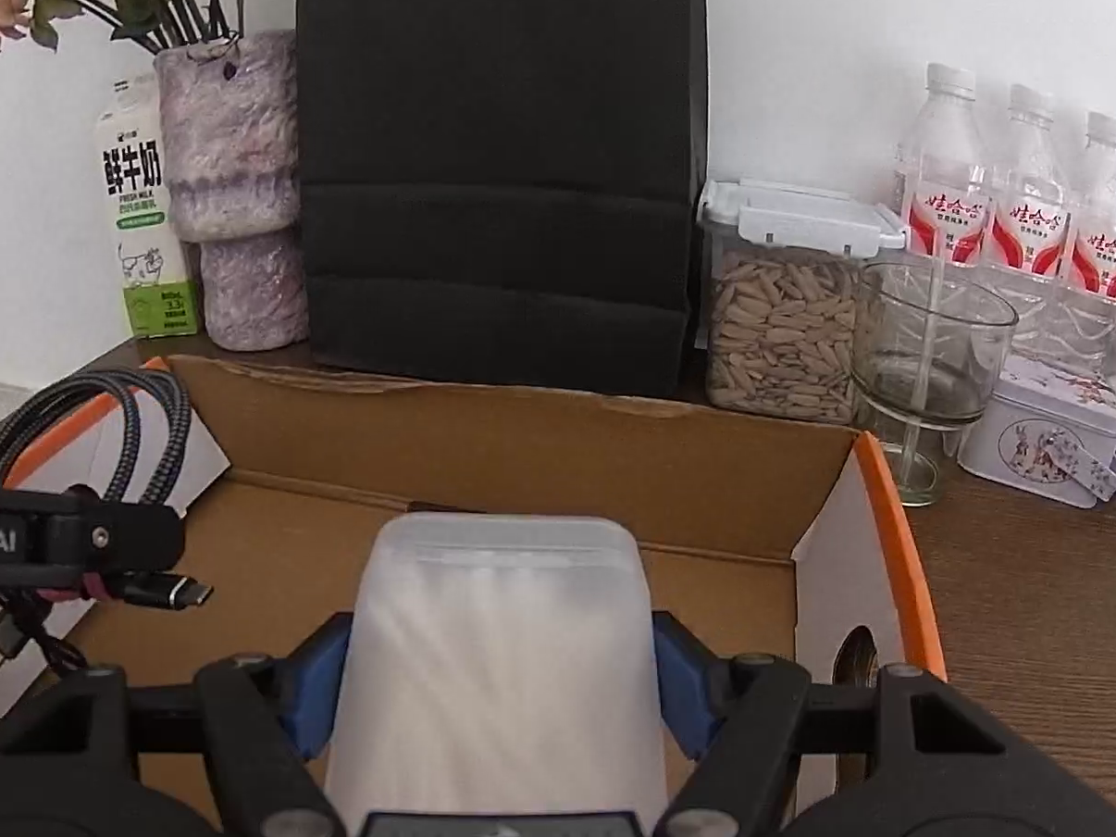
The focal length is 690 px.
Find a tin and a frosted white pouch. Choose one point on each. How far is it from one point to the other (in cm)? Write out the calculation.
Tin: at (1048, 443), depth ≈ 30.0 cm
Frosted white pouch: at (502, 629), depth ≈ 11.9 cm
Offset in the image plane ≈ 31.2 cm
Depth offset = 30.0 - 11.9 = 18.1 cm
Distance = √(offset in the image plane² + depth offset²) = √(31.2² + 18.1²) = 36.1 cm
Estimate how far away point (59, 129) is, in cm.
59.0
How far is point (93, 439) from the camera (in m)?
0.274
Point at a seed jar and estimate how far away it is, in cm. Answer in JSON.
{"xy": [789, 314], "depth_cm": 35.4}
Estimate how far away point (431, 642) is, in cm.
11.8
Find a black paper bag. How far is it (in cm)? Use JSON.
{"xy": [502, 119], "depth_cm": 35.3}
